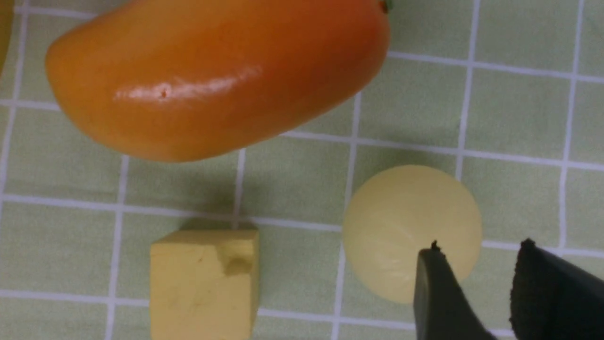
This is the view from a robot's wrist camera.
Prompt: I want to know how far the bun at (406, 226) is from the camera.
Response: It's roughly 155 mm from the lens.

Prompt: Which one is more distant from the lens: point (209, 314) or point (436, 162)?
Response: I think point (436, 162).

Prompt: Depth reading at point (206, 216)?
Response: I'd say 187 mm.

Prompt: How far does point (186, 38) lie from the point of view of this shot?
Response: 135 mm.

